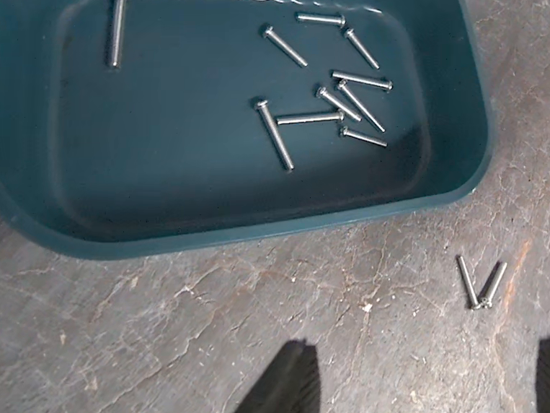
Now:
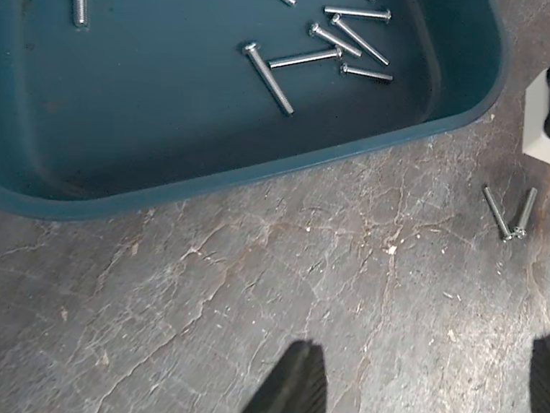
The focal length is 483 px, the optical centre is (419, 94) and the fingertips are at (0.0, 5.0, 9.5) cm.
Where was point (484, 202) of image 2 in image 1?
[457, 270]
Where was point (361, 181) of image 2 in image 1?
[347, 239]
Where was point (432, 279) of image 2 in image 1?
[402, 339]
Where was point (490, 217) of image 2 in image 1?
[461, 286]
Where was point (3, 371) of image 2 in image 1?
[0, 386]
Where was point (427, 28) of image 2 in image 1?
[423, 102]
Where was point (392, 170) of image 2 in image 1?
[376, 231]
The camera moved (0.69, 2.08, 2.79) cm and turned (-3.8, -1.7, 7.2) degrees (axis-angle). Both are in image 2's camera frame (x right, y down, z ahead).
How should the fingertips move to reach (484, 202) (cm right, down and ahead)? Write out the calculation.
In image 1: (457, 270)
Lens distortion: small, but non-square pixels can throw off triangulation
Estimated depth ≈ 30.0 cm
Right of the camera ≈ 4.1 cm
Down from the camera ≈ 6.2 cm
Offset = (right, down, depth) − fingertips = (4.1, 6.2, 30.0) − (0.0, 5.0, 9.5) = (4.1, 1.2, 20.5) cm
Is that point where the fingertips would close? no
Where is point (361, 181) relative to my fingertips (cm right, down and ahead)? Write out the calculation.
In image 1: (347, 239)
Lens distortion: small, but non-square pixels can throw off triangulation
Estimated depth ≈ 27.2 cm
Right of the camera ≈ -3.3 cm
Down from the camera ≈ 4.6 cm
Offset = (right, down, depth) − fingertips = (-3.3, 4.6, 27.2) − (0.0, 5.0, 9.5) = (-3.3, -0.4, 17.7) cm
Is that point where the fingertips would close? no
